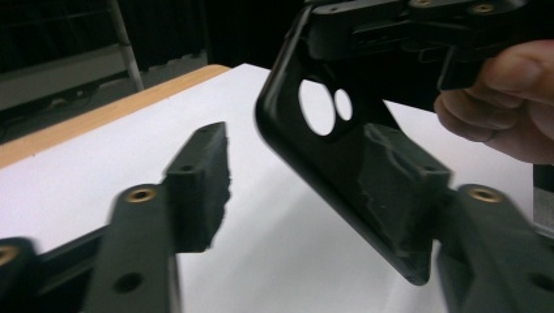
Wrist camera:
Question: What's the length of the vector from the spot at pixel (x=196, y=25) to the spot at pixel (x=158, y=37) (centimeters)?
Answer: Approximately 36.4 cm.

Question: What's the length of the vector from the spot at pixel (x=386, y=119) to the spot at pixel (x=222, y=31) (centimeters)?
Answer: Approximately 138.3 cm.

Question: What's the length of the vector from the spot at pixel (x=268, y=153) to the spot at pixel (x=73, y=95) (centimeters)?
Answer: Approximately 202.9 cm.

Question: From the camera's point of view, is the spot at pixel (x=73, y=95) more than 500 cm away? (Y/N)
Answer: N.

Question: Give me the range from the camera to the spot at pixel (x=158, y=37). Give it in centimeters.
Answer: Approximately 217.7 cm.

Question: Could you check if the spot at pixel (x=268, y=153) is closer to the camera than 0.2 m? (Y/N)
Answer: N.

